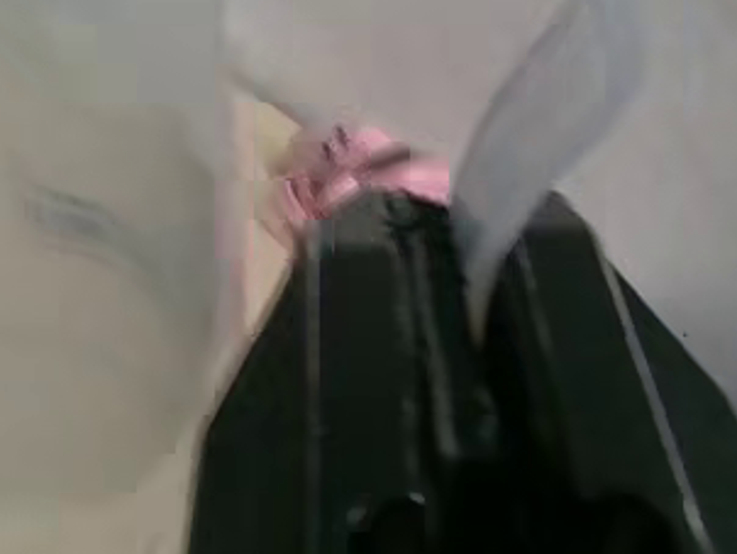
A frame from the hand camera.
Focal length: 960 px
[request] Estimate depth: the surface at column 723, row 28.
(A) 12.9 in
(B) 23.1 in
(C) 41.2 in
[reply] (B)
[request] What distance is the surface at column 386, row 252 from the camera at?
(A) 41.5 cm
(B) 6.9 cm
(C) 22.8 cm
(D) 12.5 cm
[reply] (B)
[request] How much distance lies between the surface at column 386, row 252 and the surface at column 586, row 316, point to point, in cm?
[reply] 1.5 cm
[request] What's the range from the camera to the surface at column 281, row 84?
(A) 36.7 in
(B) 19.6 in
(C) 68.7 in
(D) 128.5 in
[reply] (B)
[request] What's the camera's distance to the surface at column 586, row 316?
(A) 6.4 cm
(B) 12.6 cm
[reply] (A)
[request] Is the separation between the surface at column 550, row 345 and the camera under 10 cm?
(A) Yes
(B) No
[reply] (A)
